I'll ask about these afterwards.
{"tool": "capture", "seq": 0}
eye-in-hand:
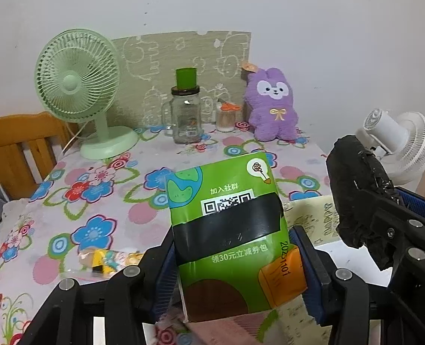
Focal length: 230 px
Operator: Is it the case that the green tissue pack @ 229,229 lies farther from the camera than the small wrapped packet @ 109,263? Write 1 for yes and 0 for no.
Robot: 0
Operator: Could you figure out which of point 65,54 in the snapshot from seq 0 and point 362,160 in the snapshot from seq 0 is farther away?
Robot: point 65,54 in the snapshot from seq 0
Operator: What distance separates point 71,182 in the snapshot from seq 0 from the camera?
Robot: 457 millimetres
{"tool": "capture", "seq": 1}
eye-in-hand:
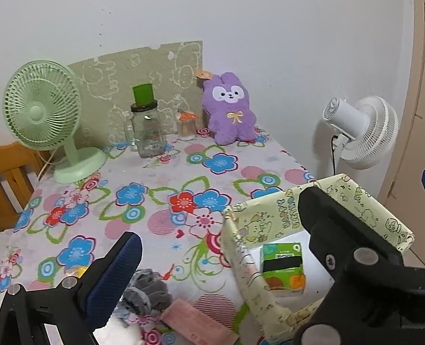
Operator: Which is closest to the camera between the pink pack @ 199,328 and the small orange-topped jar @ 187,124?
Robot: the pink pack
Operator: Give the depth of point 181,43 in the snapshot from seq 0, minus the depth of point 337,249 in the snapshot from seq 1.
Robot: 519 millimetres
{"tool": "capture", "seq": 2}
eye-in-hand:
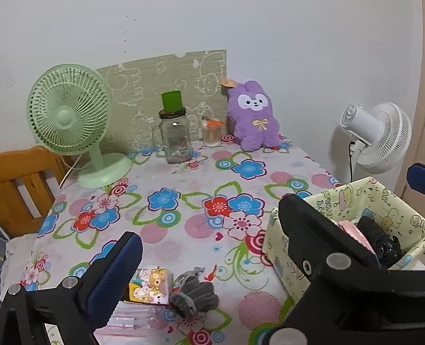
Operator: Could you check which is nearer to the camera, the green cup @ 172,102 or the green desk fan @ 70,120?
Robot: the green desk fan
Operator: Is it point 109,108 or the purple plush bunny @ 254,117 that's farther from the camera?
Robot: the purple plush bunny @ 254,117
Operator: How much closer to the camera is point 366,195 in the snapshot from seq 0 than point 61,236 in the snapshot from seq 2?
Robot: 305 millimetres
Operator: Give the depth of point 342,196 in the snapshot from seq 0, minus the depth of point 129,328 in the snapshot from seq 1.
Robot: -94 millimetres
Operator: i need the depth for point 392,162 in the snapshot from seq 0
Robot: 606 millimetres
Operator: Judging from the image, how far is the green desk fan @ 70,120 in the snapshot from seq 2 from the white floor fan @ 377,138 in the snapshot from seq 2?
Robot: 934 millimetres
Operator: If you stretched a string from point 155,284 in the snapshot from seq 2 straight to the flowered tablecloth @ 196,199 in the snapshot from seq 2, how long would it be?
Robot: 229 millimetres
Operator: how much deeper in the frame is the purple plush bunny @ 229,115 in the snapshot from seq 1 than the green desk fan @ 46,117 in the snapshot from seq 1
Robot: 213 millimetres
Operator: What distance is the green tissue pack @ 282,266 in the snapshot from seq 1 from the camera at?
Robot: 262 millimetres
